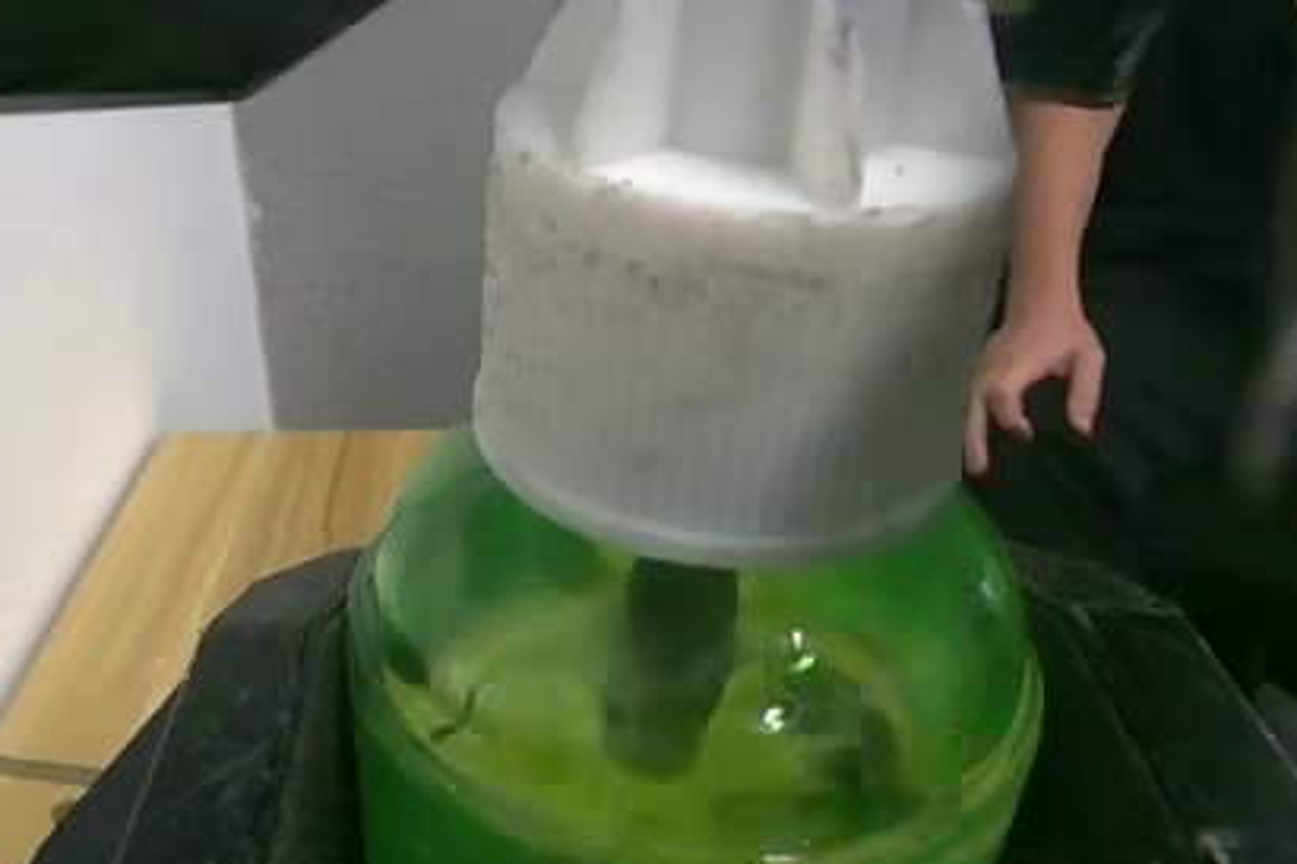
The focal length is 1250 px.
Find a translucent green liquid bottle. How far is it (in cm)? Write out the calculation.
Location: (688, 811)
Opposite edges: (362, 757), (1000, 835)
Span in pixels = √((1000 − 362)² + (835 − 757)²) = 643 px
Real span ≈ 3.5 cm
Depth = focal length × real span / span in pixels = 1250 × 3.5 / 643 = 6.8 cm
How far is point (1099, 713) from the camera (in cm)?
6.8
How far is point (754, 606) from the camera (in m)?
0.062
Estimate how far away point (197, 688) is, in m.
0.071
